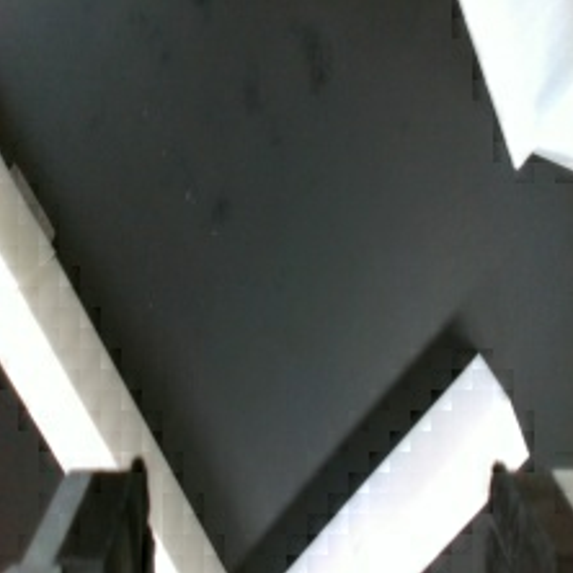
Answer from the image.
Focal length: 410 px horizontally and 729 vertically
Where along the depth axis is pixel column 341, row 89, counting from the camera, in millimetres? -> 187 millimetres
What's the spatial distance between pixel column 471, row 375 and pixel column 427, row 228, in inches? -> 1.9 inches
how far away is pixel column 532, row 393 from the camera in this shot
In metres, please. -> 0.217 metres
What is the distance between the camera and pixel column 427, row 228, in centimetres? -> 20.0 centimetres
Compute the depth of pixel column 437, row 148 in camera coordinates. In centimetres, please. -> 19.3 centimetres
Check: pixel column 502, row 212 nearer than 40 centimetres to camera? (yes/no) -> yes
